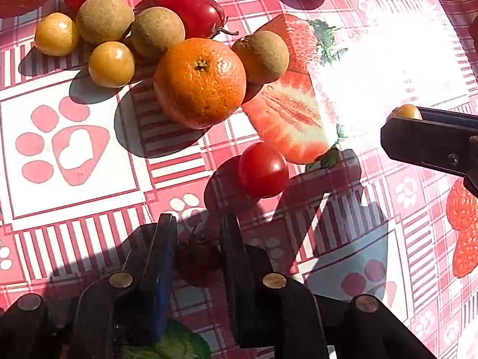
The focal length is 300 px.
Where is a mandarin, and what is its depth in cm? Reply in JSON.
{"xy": [200, 83], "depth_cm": 11.3}
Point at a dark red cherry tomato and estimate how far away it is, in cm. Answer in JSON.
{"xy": [198, 259], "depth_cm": 11.8}
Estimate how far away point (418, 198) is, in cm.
14.8
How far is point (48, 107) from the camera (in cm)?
13.6
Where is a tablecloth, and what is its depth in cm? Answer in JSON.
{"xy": [69, 148], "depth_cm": 13.3}
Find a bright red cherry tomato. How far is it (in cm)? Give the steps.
Pixel: (263, 169)
Edge pixels: (246, 149), (277, 195)
Span in pixels = √((277 − 246)² + (195 − 149)²) = 55 px
True span ≈ 2.4 cm
Distance = focal length × true span / span in pixels = 300 × 2.4 / 55 = 13.1 cm
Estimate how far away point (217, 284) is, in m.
0.126
